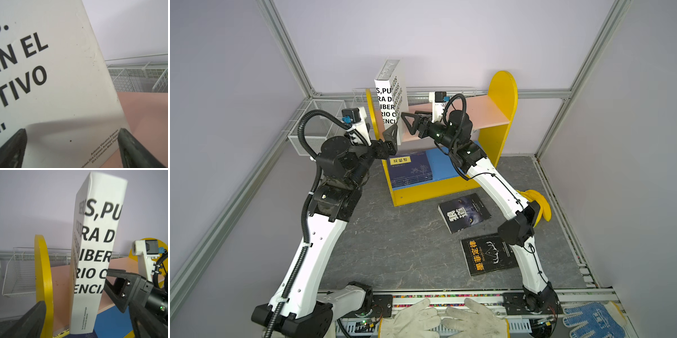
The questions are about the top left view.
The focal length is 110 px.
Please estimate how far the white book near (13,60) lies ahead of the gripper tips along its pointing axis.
29mm ahead.

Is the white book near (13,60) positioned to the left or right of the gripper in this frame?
Confirmed: left.

